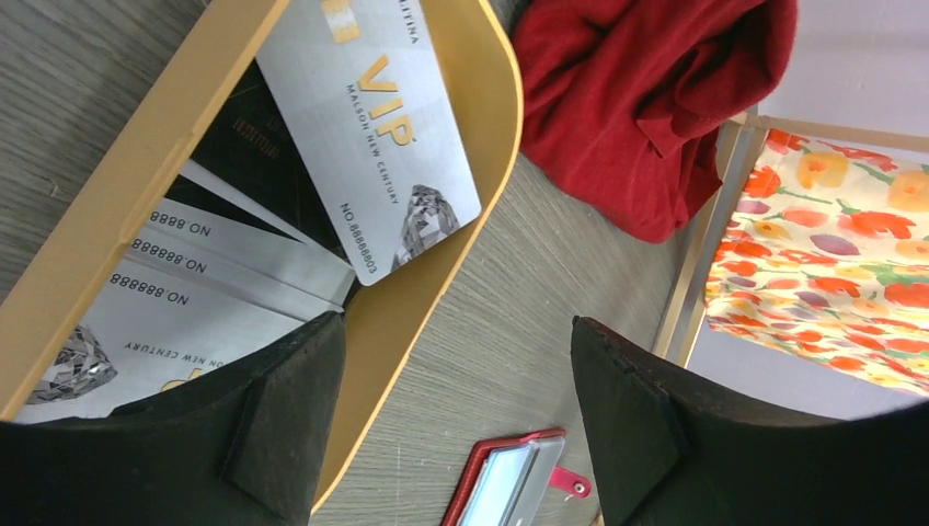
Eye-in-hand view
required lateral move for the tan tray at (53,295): left
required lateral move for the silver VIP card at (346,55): left
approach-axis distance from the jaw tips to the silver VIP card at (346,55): 48 millimeters
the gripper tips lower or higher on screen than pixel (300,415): higher
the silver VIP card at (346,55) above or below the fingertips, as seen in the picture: above
